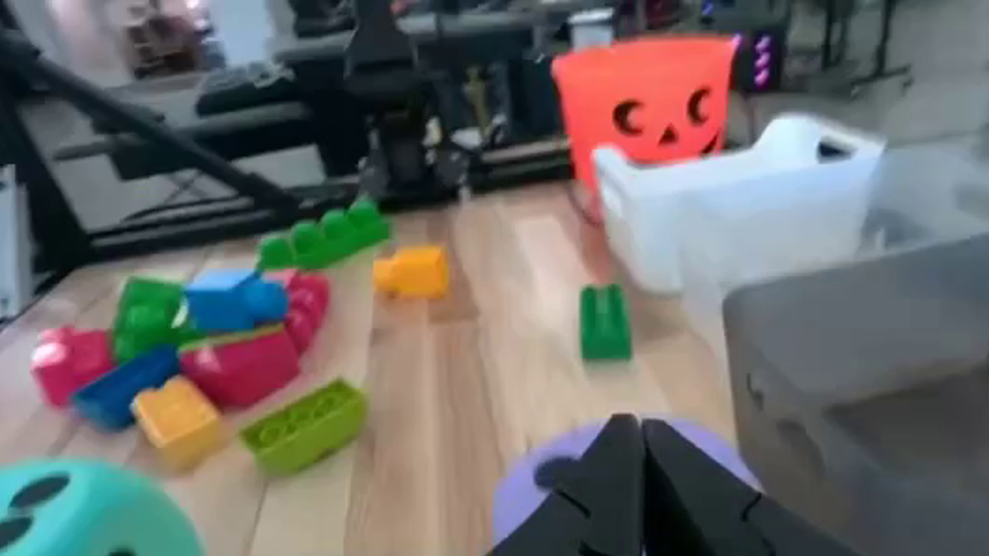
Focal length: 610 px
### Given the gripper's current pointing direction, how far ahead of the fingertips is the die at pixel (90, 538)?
6.5 centimetres

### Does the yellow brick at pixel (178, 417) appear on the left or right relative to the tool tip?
left

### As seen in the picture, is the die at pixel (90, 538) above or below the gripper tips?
below

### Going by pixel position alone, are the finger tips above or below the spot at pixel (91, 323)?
below

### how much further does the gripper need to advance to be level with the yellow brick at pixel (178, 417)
21.0 centimetres

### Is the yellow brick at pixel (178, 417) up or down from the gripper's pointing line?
down

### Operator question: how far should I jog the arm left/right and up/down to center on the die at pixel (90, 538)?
left: 17.1 centimetres, then down: 7.4 centimetres

